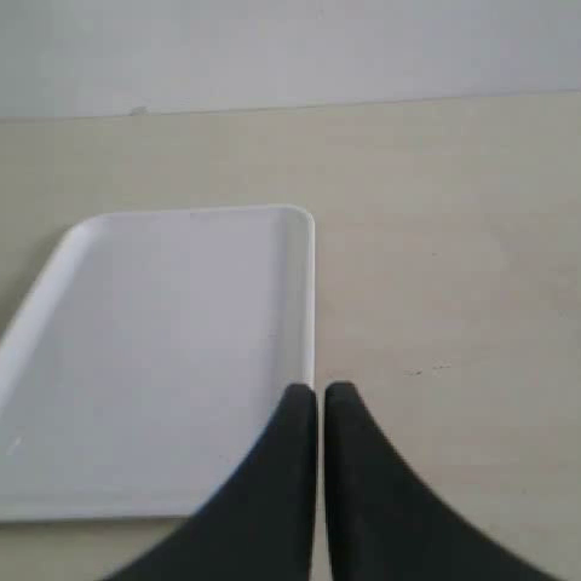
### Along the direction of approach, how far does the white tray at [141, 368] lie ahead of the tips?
About 23.6 centimeters.

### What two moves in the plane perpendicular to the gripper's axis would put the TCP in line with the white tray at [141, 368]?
11.4 centimeters left and 12.4 centimeters down.

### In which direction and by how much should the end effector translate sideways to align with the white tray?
11.4 centimeters left.

